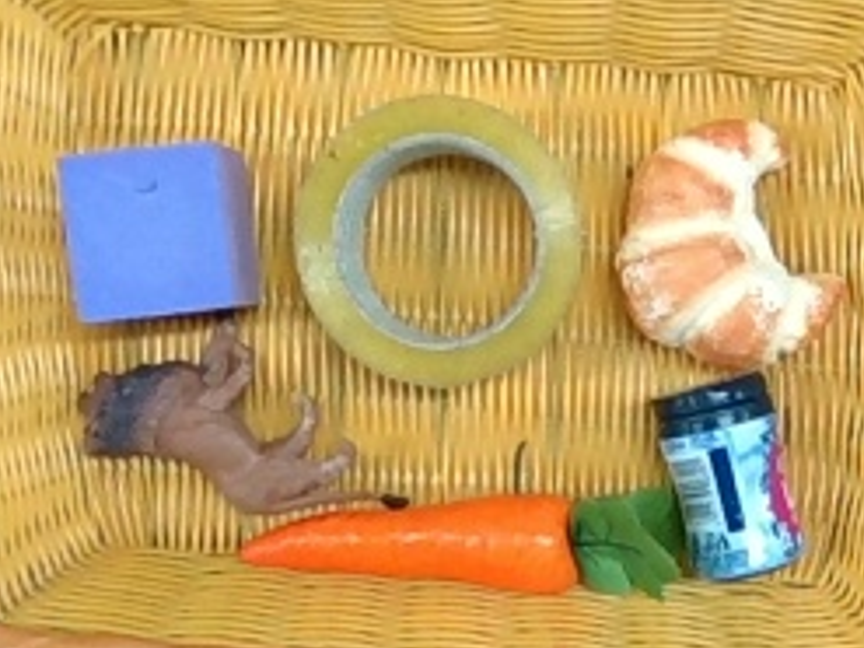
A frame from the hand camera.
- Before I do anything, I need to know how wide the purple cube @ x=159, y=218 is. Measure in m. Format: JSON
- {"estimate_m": 0.068}
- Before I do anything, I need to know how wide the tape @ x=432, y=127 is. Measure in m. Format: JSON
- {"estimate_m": 0.108}
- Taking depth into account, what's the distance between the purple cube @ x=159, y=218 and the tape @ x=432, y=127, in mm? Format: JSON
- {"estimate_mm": 108}
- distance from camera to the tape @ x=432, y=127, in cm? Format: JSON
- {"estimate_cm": 51.6}
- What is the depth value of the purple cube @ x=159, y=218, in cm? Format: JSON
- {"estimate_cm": 50.4}
